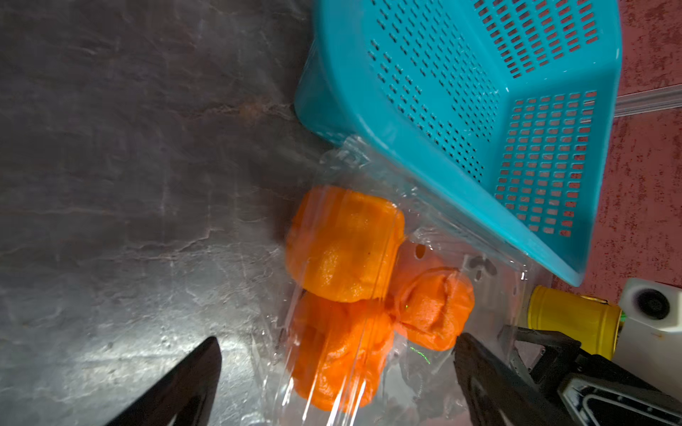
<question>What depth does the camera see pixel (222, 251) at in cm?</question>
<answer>Seen from the camera, pixel (222, 251) lies at a depth of 14.4 cm.</answer>
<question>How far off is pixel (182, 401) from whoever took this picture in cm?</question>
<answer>The camera depth at pixel (182, 401) is 7.2 cm.</answer>
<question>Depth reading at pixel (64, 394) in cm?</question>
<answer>The camera sees pixel (64, 394) at a depth of 11.0 cm.</answer>
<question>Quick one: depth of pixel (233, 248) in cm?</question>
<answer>By my estimate, pixel (233, 248) is 14.8 cm from the camera.</answer>
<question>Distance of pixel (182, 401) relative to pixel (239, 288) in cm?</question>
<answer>The Euclidean distance from pixel (239, 288) to pixel (182, 401) measures 8.2 cm.</answer>
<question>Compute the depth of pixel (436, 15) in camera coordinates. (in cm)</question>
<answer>The estimated depth of pixel (436, 15) from the camera is 23.4 cm.</answer>
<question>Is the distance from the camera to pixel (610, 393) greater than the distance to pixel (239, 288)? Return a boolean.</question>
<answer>True</answer>
